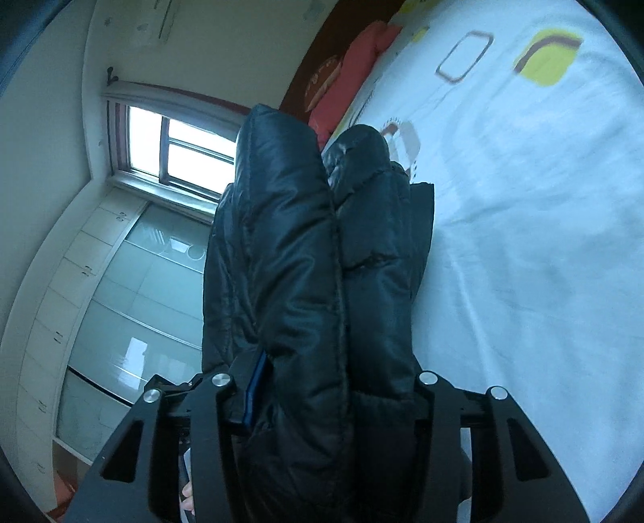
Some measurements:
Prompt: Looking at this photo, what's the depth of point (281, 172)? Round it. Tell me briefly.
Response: Somewhere near 0.1 metres.

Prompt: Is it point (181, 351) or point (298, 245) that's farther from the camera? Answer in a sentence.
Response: Point (181, 351) is more distant.

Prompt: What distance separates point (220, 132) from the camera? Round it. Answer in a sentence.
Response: It's roughly 1.6 metres from the lens.

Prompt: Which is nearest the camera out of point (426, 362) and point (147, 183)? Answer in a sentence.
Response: It looks like point (426, 362) is nearer.

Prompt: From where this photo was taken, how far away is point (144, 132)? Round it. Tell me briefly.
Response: Depth: 1.8 metres.

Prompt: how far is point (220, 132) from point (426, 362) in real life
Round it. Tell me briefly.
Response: approx 2.0 metres

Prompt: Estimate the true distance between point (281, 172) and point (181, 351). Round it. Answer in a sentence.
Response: I get 2.3 metres.

